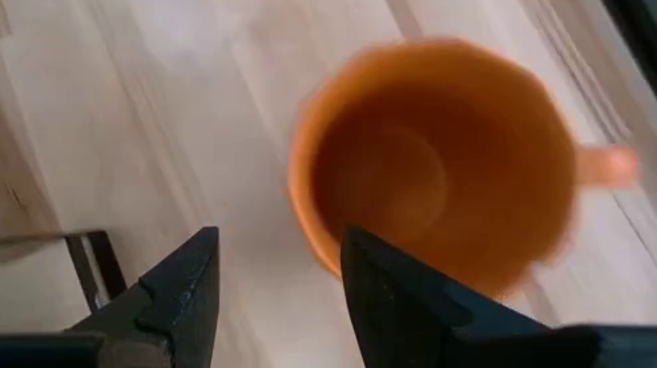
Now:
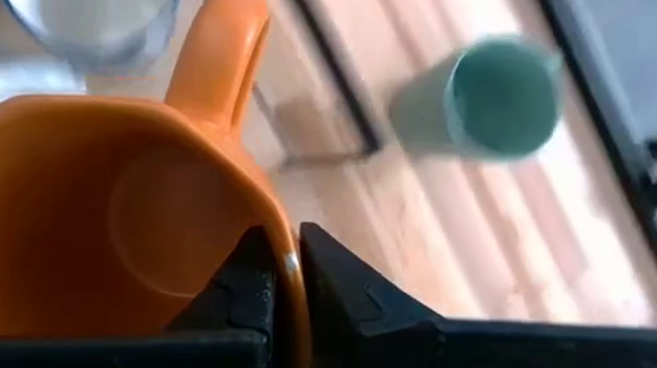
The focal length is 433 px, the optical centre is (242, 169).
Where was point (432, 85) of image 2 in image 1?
out of view
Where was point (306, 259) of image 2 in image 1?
on the gripper
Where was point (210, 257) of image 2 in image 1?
moved
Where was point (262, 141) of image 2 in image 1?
out of view
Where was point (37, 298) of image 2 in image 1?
moved
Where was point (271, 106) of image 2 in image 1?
out of view
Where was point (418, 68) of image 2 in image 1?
out of view
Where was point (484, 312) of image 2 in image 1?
out of view
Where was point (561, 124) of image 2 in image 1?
out of view
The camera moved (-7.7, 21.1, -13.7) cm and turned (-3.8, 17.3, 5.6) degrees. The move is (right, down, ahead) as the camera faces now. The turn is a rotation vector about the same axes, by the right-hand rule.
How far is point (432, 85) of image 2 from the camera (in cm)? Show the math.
Match in image 1: out of view, so can't triangulate
Depth ≈ 30.2 cm
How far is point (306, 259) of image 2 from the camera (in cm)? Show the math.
Match in image 1: it moves with the camera, so can't triangulate
Depth ≈ 9.3 cm
